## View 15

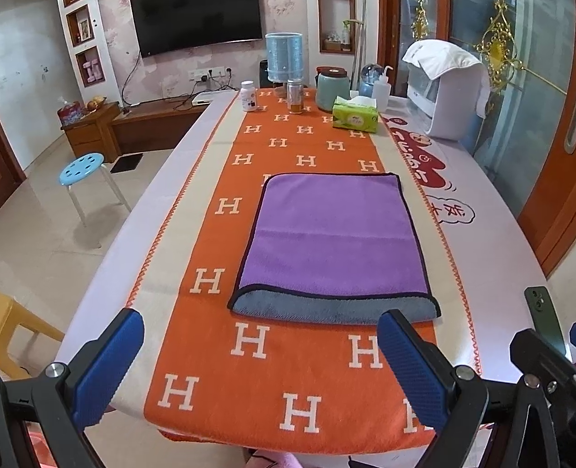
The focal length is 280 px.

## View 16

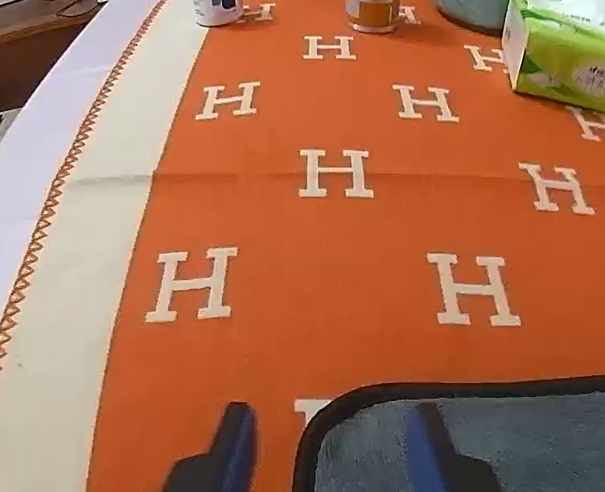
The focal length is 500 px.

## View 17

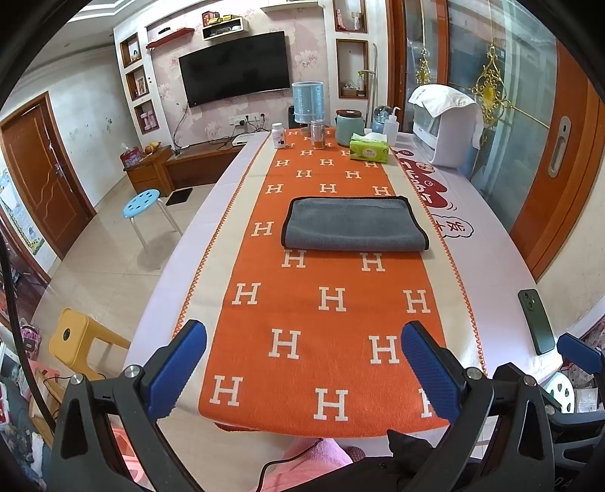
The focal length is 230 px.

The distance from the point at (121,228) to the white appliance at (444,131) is 2.791 meters.
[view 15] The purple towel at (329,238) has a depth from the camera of 0.460 meters.
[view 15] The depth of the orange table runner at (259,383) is 0.299 meters.
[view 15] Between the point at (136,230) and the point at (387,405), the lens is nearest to the point at (387,405).
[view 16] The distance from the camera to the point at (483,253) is 0.267 meters.
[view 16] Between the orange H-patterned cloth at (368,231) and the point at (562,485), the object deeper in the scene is the orange H-patterned cloth at (368,231).
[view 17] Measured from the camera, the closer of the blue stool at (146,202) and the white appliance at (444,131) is the white appliance.
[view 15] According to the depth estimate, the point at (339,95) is 0.811 meters from the camera.
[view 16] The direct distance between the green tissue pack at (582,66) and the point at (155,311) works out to 0.362 meters.
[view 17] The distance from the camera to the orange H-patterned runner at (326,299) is 0.383 meters.
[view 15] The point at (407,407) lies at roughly 0.271 meters from the camera.
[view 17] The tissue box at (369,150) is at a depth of 0.700 meters.
